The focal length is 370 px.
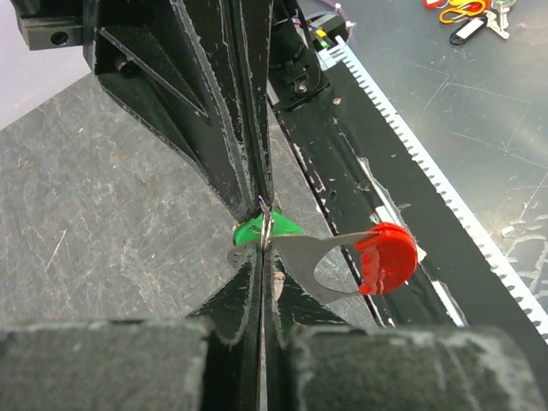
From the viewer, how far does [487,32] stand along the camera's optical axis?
1.452 feet

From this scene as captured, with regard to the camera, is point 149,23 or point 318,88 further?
point 318,88

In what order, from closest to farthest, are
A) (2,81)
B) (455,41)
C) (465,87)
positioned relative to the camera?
1. (465,87)
2. (455,41)
3. (2,81)

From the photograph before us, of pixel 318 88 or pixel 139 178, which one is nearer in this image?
pixel 318 88

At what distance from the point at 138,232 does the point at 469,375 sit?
52.5 centimetres

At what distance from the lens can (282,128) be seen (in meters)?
0.50

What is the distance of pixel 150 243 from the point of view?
1.633ft

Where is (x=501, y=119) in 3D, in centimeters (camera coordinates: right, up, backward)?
(24.1, 9.1, -39.3)

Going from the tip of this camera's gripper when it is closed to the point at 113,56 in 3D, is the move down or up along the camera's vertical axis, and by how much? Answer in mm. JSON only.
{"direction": "up", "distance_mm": 74}

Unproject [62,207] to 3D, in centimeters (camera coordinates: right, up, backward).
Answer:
(-34.6, -0.3, -59.5)

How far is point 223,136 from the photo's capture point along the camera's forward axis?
0.12 meters

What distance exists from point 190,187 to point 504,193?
0.37m

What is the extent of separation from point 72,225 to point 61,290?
102mm

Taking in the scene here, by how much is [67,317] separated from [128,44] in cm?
48.6

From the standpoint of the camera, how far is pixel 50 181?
0.64 m

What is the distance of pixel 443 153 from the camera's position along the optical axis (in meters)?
0.40

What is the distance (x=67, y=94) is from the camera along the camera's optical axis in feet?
2.41

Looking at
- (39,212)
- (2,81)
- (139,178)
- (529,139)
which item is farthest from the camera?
(2,81)

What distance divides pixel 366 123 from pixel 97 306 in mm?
419

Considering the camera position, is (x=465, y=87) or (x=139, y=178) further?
(x=139, y=178)

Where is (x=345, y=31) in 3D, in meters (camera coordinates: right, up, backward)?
(0.101, 0.248, -0.528)

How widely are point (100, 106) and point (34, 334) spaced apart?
28.87 inches

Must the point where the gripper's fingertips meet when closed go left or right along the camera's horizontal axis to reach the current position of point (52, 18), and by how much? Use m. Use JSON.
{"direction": "left", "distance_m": 0.074}

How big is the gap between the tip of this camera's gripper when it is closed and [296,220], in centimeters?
28.5

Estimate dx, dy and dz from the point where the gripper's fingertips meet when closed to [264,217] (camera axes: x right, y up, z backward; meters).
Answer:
(0.000, 0.015, 0.012)

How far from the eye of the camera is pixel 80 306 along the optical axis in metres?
0.49

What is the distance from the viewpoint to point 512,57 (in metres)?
0.42
